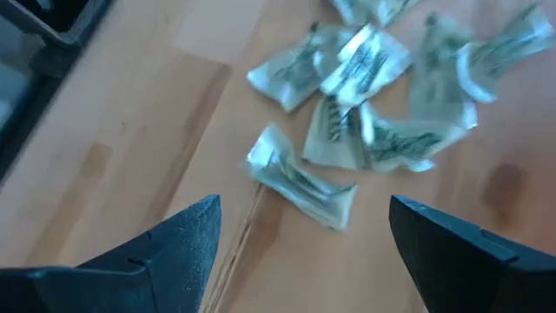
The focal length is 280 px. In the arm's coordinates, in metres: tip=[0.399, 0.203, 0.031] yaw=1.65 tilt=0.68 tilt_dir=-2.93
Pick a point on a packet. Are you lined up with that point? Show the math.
Packet: at (323, 199)
Going straight down, the gripper lands at: (309, 215)
Offset right in the image ≈ 0.008 m
Offset up in the image ≈ 0.007 m
Image right, in the arm's axes = (cos(yaw), sin(yaw)) = (cos(1.65), sin(1.65)) = (-0.079, 0.997)
Image up, in the arm's axes = (-sin(yaw), cos(yaw)) = (-0.997, -0.079)
Move = offset right · image right + offset up · image up = 0.008 · (-0.079, 0.997) + 0.007 · (-0.997, -0.079) = (-0.008, 0.007) m
New position = tip + move = (0.399, 0.203) + (-0.008, 0.007) = (0.391, 0.210) m
Length of the move = √((-0.008)² + 0.007²) = 0.011 m
Lined up (within 0.02 m)? 0.011 < 0.02, so yes
